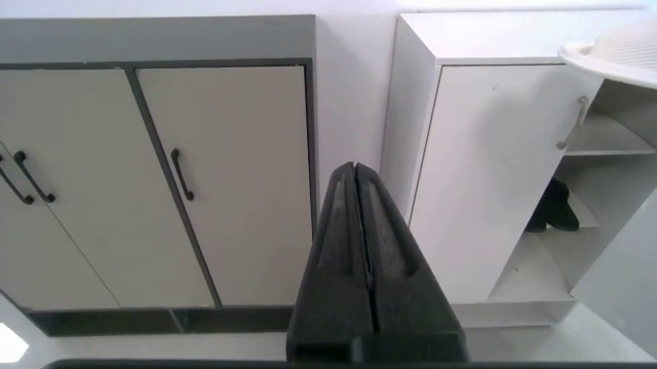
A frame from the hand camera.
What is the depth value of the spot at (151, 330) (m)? Roughly 0.896 m.
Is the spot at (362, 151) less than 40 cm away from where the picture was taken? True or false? False.
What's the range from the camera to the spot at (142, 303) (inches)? Roughly 31.6 in.
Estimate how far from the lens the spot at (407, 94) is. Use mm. Roughly 595 mm.
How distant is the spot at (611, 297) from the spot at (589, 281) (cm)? Roughly 4.7 cm.
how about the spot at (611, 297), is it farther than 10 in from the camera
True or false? True.
